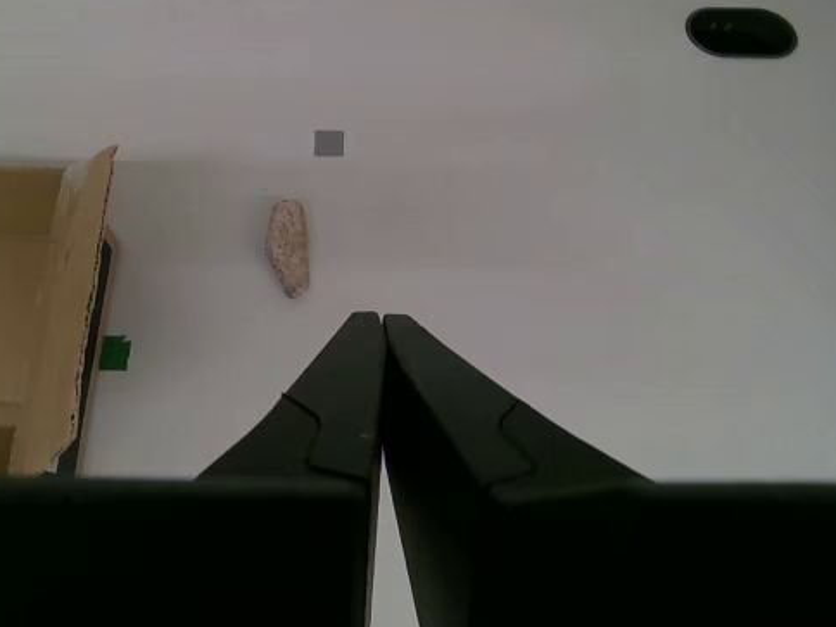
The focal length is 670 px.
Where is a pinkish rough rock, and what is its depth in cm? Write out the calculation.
Position in the image: (287, 232)
Opposite edges: (287, 199), (287, 294)
Size in the image = 294 - 199 = 95 px
Physical size ~ 7.0 cm
Depth = focal length * physical size / size in the image = 670 * 7.0 / 95 = 49.4 cm
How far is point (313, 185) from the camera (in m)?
0.540
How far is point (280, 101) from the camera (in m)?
0.580
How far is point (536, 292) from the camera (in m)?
0.500
